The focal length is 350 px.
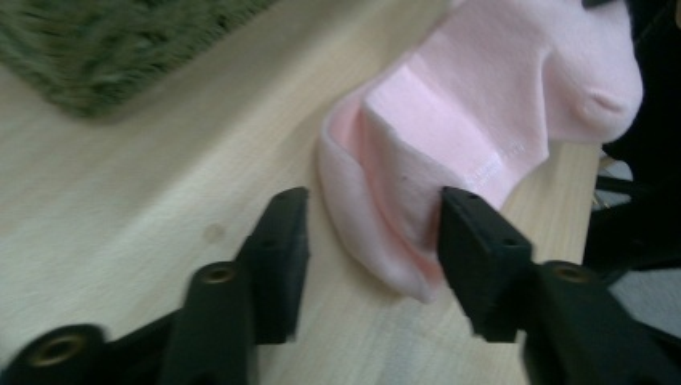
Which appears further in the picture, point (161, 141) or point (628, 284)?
point (628, 284)

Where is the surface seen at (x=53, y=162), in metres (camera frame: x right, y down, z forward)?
(-0.080, -0.008, 0.097)

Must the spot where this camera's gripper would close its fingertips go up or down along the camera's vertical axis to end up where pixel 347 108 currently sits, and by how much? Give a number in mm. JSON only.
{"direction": "up", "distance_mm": 37}

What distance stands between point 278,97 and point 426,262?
83 mm

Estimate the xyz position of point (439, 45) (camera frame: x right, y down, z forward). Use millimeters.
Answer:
(40, -60, 142)

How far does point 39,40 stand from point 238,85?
62 mm

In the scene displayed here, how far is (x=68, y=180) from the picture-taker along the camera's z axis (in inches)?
3.81

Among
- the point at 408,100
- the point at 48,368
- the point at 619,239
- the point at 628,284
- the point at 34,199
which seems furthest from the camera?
the point at 628,284

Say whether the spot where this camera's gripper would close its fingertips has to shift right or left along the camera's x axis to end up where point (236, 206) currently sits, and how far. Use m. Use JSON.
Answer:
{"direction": "left", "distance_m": 0.044}

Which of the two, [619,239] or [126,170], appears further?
[619,239]

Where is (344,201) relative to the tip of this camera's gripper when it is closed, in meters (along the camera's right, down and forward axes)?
(-0.009, -0.005, -0.008)

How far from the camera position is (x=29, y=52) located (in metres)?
0.082

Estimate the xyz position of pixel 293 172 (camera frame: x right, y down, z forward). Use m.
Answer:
(-0.018, -0.007, 0.128)

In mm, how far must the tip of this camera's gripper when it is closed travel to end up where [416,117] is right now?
44

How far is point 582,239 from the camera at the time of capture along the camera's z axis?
19.0 cm

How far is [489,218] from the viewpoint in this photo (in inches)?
3.18

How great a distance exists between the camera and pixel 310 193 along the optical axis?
0.420 ft

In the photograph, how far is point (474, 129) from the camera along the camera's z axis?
0.139 m

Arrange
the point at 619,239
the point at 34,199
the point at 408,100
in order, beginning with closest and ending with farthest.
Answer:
the point at 34,199 < the point at 408,100 < the point at 619,239

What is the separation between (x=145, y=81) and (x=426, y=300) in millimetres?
117

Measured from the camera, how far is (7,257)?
0.086m

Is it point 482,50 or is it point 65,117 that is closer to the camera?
point 65,117

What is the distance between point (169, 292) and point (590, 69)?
0.563 ft

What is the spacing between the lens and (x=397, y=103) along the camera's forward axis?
130 mm

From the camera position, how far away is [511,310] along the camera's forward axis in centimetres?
7.3

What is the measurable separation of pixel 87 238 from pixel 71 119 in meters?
0.037

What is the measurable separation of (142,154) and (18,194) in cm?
3.1
